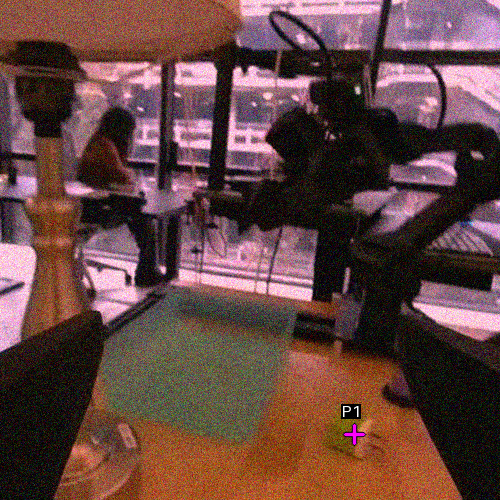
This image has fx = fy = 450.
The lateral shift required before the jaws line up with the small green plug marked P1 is 134mm right.
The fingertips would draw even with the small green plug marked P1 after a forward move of 257mm.
